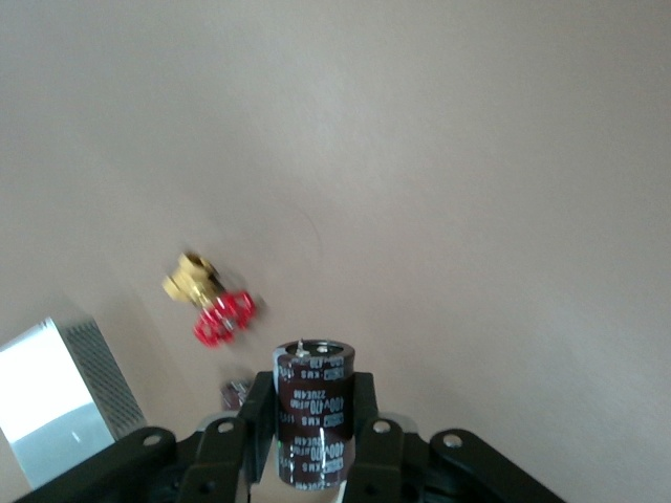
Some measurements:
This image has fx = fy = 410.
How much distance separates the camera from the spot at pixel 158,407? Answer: 35.8 cm
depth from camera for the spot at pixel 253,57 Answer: 32.0 cm
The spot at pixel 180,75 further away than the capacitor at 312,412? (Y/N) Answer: Y
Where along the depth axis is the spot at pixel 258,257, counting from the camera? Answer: 33.1 cm
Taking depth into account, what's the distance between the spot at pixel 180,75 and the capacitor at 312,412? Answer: 30.4 cm
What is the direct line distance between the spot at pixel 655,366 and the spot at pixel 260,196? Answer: 31.6 cm
